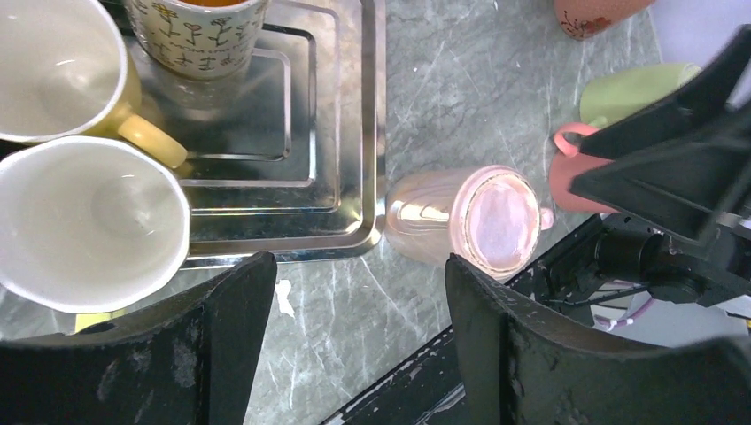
Looking at the yellow-handled mug seen at (69,77), would the pale green mug seen at (619,93) have to come closer to the camera or go farther from it to end up there?
closer
To get to the pale green mug seen at (619,93), must the steel tray seen at (280,126) move right or left in the picture?
right
Hey, the gripper's getting a bit close to the yellow-handled mug seen at (69,77) — which way should it scoot sideways to back off?
right
